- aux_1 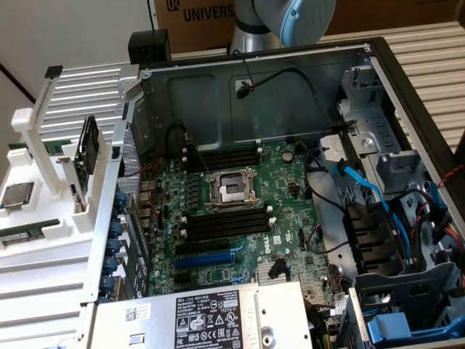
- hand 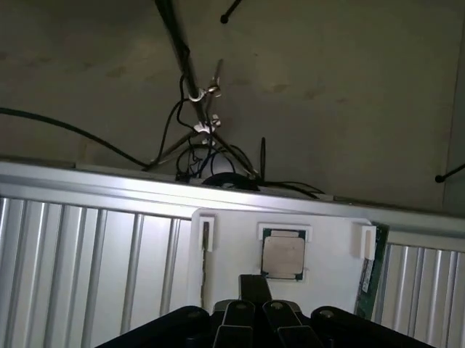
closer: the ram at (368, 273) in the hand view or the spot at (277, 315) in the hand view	The spot at (277, 315) in the hand view.
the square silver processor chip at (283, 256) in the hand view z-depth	29 centimetres.
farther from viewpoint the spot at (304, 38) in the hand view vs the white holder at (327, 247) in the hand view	The spot at (304, 38) in the hand view.
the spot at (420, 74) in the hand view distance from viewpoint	124 centimetres.
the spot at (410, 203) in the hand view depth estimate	121 centimetres.
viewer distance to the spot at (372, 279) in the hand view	29 centimetres.
